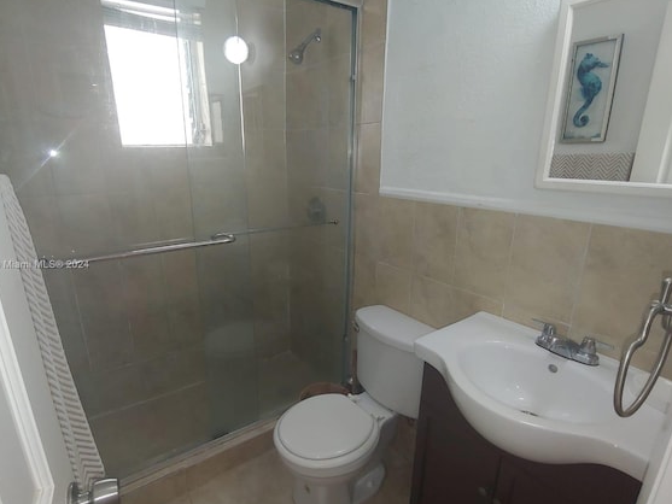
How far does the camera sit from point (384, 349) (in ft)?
4.81

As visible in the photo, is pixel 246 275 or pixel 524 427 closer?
pixel 524 427

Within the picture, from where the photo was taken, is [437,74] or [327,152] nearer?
[437,74]

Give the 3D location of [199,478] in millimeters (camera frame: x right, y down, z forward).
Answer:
(-614, 1017, 1570)

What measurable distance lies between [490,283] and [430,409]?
1.57ft

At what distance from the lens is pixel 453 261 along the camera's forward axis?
1401 millimetres

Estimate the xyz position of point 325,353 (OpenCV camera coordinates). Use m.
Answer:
(-0.07, 0.62, 2.17)

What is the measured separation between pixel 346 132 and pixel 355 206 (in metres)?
0.36

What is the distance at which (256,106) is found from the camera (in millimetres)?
1942

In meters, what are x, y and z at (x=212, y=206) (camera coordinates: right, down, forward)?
(-0.56, -0.20, 1.64)

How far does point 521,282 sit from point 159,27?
1.78 m

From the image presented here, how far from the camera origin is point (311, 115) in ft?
6.37

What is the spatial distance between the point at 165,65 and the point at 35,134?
2.03 ft

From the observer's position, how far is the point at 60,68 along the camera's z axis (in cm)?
150

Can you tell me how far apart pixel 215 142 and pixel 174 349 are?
1168 mm

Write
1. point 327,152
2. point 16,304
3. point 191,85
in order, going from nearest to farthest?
1. point 16,304
2. point 191,85
3. point 327,152

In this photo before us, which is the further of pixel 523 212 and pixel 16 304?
pixel 523 212

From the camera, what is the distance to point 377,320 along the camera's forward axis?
1549mm

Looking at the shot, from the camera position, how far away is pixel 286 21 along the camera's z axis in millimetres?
1858

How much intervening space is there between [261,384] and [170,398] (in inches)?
20.4

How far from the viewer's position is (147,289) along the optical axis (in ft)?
6.21

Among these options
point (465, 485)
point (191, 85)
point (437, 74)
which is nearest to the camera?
point (465, 485)

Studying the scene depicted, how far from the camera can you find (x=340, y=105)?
70.5 inches
